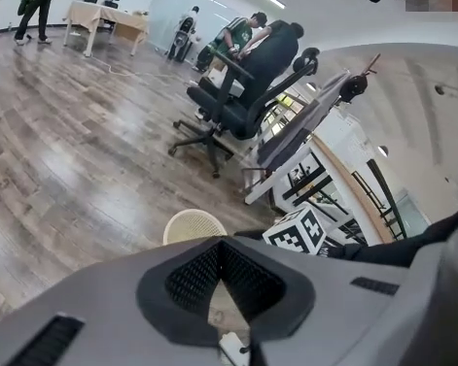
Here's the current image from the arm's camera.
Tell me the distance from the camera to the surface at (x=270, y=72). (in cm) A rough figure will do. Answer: about 103 centimeters
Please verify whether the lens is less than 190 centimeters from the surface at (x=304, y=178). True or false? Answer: true
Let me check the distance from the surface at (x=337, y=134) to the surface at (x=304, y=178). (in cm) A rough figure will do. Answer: about 75 centimeters
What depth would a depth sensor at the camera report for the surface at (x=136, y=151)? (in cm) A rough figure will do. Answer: about 89 centimeters
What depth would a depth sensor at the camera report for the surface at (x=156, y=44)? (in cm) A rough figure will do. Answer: about 339 centimeters
